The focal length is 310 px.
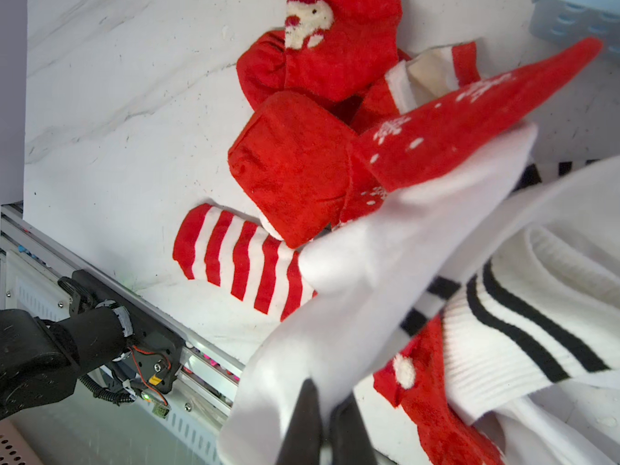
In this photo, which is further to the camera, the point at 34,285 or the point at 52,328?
the point at 34,285

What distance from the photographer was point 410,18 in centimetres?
20.7

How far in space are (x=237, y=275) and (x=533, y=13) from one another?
287mm

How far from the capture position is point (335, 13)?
0.215m

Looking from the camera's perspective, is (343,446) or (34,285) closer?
(343,446)

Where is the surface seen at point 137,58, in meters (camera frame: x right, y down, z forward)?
(-0.185, -0.175, 0.332)

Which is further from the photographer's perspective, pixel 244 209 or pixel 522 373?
pixel 244 209

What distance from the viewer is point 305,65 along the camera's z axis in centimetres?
21.5

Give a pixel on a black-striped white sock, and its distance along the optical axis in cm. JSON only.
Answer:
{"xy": [520, 326], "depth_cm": 15.2}

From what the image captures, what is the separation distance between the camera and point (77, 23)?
0.370m

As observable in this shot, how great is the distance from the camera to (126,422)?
432 millimetres

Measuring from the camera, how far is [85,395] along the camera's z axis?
473 millimetres

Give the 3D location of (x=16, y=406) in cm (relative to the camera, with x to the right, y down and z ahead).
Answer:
(-25.6, 14.1, 28.7)

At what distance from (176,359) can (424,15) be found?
39.3 centimetres

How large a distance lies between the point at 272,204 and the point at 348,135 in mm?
67

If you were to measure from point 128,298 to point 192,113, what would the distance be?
235 millimetres

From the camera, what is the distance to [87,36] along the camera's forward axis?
365 millimetres

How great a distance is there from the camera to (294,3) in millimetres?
220
